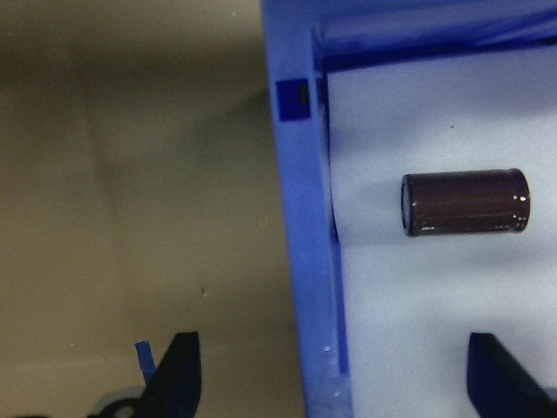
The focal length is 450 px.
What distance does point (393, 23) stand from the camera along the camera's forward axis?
12.3 centimetres

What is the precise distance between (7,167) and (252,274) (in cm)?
15.9

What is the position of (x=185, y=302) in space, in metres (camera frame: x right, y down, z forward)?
(-0.057, 0.058, 0.279)

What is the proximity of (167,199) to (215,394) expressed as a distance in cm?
13.0

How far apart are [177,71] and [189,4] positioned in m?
0.04

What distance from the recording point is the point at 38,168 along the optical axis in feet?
0.88

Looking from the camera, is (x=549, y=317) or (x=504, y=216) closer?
(x=504, y=216)

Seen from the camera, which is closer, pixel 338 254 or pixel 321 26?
pixel 321 26

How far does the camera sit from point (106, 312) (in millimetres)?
286

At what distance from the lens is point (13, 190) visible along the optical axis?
0.895ft

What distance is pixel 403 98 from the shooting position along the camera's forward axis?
0.690 ft

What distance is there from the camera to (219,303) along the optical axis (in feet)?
0.91

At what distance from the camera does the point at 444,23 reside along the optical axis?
13.2 cm

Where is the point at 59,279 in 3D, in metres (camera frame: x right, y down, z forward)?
(-0.136, 0.044, 0.284)

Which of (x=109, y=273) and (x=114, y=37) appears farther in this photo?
(x=109, y=273)

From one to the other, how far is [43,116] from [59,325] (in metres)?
0.13

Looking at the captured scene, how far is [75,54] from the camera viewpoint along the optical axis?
9.82 inches

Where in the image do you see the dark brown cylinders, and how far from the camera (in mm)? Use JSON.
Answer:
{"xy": [465, 202], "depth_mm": 192}
